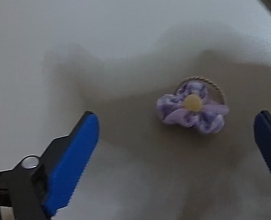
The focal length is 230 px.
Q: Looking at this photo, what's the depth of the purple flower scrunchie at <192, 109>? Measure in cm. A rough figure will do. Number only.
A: 14
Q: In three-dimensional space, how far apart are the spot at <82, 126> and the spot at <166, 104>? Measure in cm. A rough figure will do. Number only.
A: 6
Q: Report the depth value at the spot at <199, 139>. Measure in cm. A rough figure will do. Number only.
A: 14
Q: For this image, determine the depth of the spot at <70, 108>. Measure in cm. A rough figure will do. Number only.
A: 16
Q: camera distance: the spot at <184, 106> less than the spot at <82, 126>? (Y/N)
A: N
